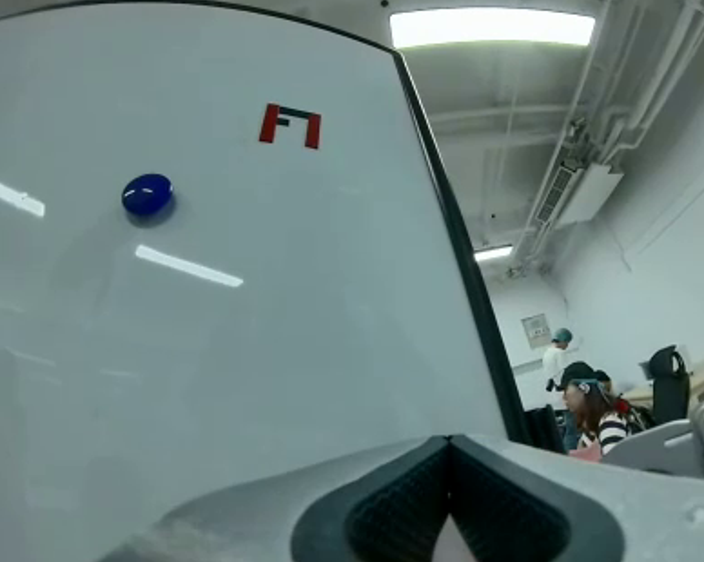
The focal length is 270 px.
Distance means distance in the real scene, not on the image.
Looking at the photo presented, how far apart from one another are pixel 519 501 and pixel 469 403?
9.8 centimetres

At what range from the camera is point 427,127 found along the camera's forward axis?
284 millimetres

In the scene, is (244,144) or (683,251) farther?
(683,251)

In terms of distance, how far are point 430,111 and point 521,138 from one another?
90.1 cm

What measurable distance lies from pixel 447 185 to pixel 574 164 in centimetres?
285.2

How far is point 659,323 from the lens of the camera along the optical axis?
168.5cm

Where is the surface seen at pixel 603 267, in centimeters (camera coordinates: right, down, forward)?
(317.0, -23.3, 257.1)

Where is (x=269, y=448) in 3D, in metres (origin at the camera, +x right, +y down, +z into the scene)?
(-0.040, 0.072, 0.112)

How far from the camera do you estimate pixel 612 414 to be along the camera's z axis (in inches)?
30.40

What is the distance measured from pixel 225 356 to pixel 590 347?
15.399 ft

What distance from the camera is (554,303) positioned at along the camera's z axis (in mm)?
3596

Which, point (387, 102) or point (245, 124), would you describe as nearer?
point (245, 124)

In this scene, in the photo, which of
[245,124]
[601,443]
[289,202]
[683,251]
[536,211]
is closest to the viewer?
[289,202]

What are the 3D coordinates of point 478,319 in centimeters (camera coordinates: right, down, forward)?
(8.7, 2.7, 17.6)

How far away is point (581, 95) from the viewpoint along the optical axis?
1.70 m

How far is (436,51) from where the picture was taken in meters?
1.78

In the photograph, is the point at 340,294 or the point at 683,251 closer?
the point at 340,294

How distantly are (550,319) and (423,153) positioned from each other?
14.794 ft

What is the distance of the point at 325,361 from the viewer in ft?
0.45

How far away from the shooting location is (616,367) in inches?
95.92

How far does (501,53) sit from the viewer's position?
1.68 m

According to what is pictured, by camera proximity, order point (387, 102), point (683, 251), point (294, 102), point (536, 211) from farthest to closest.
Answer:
point (536, 211) > point (683, 251) > point (387, 102) > point (294, 102)

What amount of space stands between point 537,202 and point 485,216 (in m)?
0.91
